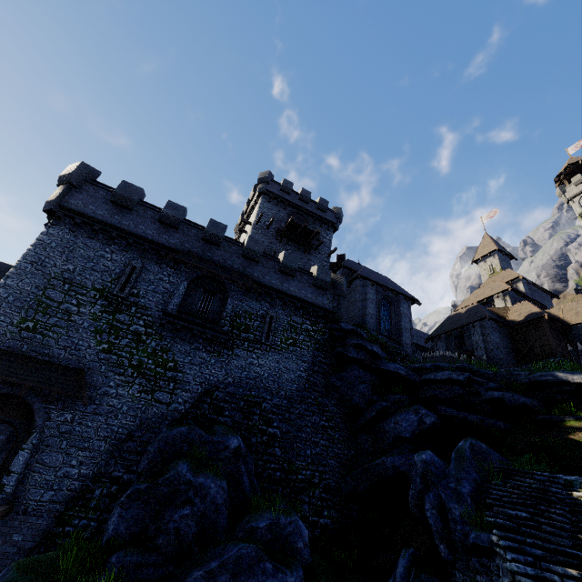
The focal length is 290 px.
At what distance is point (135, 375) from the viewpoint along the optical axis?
15.6 metres

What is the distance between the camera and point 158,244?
748 inches

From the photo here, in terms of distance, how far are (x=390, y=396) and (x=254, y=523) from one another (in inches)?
464

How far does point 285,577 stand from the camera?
10164mm

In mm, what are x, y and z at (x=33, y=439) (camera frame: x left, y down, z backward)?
(11220, 6471, -12664)

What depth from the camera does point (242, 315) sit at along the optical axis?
65.1 feet

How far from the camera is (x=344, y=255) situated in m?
36.2

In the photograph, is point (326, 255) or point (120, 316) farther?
point (326, 255)

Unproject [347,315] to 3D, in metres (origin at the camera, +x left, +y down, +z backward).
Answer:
(-5.09, 2.16, -26.08)

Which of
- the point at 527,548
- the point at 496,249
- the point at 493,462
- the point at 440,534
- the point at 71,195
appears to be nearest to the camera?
the point at 527,548

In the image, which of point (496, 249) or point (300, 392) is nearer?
point (300, 392)

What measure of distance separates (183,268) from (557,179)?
70.6 meters

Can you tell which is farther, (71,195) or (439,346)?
(439,346)

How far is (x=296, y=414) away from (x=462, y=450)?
29.2ft

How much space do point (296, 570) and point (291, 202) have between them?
1253 inches

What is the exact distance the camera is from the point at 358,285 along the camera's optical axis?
26.2m

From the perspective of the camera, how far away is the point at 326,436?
18062mm

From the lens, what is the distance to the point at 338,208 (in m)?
37.6

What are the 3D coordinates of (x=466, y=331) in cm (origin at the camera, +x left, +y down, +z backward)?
(-1712, 396, -2845)

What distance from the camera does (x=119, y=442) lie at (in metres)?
14.1

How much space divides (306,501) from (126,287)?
15.6 metres

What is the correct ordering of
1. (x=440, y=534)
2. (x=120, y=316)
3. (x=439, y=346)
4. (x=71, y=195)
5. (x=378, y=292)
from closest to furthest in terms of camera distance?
(x=440, y=534) < (x=120, y=316) < (x=71, y=195) < (x=378, y=292) < (x=439, y=346)

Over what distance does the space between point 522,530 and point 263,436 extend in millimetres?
11439
